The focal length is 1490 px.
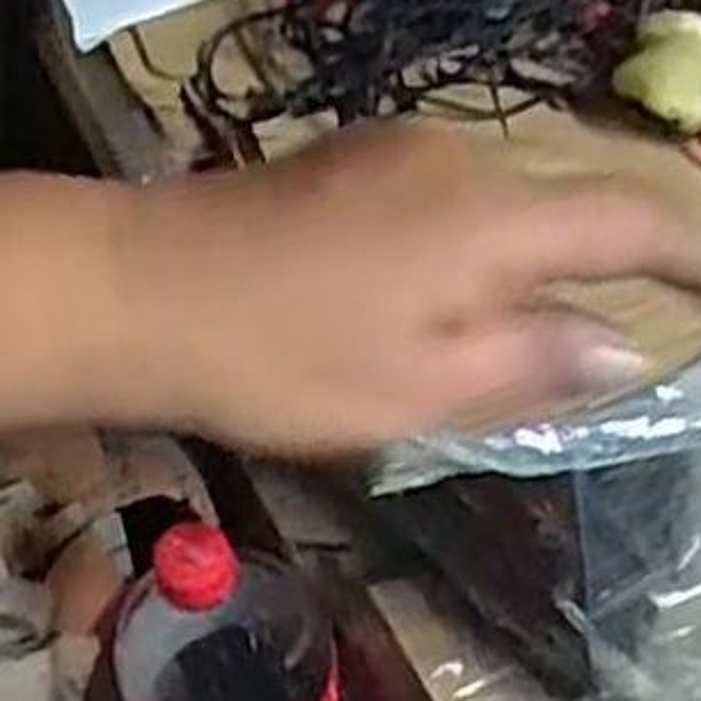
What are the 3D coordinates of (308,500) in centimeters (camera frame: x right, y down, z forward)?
(-1.8, 6.4, 63.7)

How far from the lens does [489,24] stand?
0.470 metres

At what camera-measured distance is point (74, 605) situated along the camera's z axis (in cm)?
66.9

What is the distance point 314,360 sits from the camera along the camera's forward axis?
29.6cm

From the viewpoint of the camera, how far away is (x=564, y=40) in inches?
19.09

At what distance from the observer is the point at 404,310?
0.974 ft

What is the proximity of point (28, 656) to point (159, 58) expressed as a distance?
292mm

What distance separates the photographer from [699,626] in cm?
55.4

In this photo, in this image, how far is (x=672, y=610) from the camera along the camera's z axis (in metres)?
0.542

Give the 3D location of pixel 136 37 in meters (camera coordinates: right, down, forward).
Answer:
(-0.070, -0.102, 0.489)

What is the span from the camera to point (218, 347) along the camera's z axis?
29.3 cm

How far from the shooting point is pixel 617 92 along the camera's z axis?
1.515 feet

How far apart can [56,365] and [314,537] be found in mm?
370

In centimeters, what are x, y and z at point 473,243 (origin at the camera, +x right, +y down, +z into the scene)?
(2.4, -2.1, 30.2)
